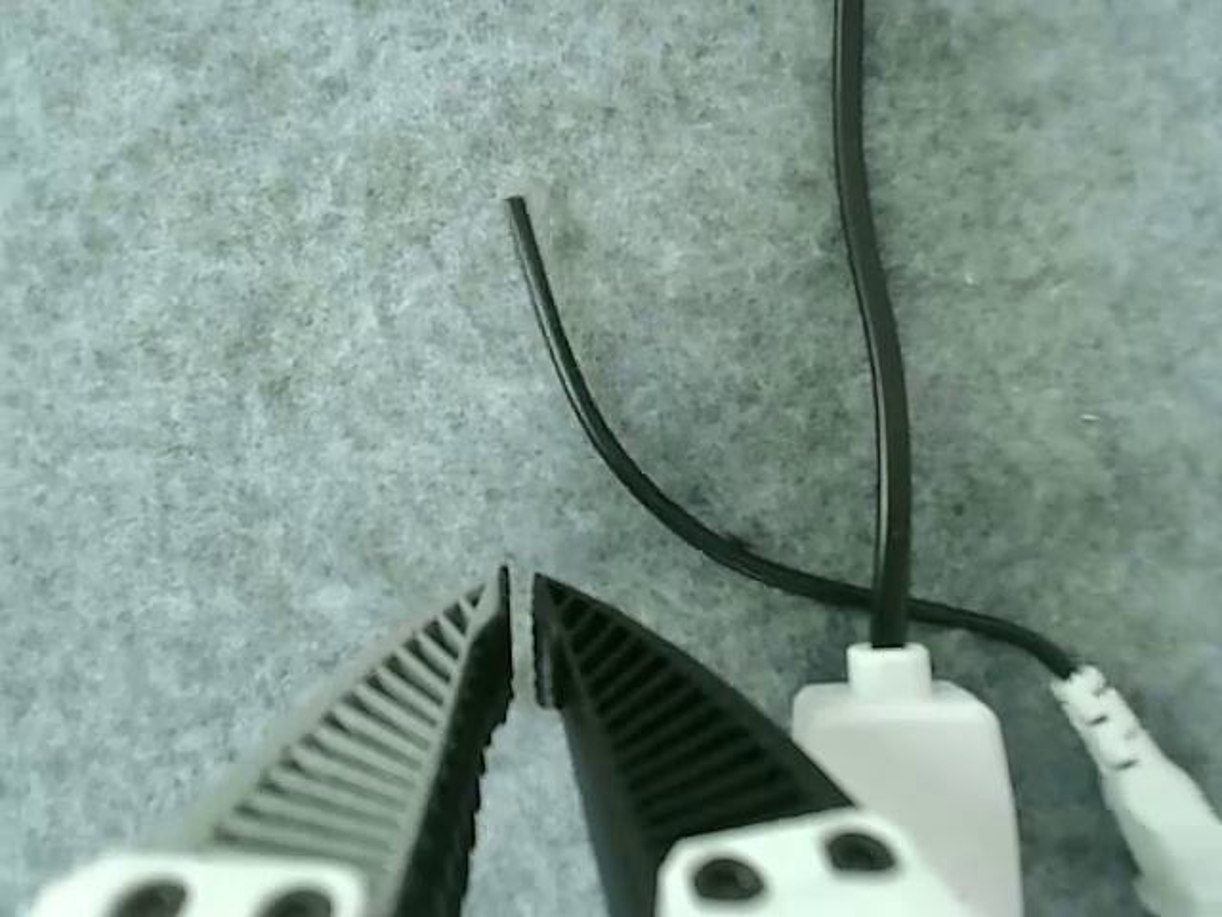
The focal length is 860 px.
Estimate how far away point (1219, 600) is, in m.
0.131
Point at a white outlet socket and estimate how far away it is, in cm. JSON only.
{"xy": [907, 755], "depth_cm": 11.6}
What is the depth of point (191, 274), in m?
0.148
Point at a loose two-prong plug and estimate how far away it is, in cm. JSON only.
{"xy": [1158, 812], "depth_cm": 11.7}
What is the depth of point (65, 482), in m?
0.149
